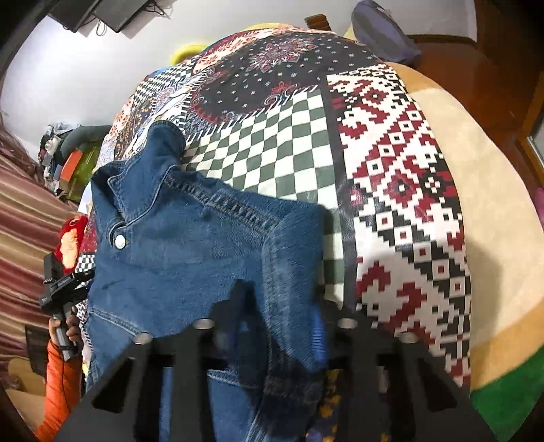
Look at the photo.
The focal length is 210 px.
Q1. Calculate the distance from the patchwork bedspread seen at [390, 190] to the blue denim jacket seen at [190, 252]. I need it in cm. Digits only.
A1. 15.1

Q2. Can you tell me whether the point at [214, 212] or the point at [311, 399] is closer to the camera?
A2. point at [311, 399]

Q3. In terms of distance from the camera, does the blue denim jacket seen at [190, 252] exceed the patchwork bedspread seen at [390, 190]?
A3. Yes

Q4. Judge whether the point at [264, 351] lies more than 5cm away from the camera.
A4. Yes

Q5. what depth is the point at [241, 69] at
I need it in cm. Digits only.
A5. 23.6

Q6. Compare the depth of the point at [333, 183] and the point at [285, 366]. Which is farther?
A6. point at [333, 183]

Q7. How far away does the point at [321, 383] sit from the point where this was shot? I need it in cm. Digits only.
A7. 8.7

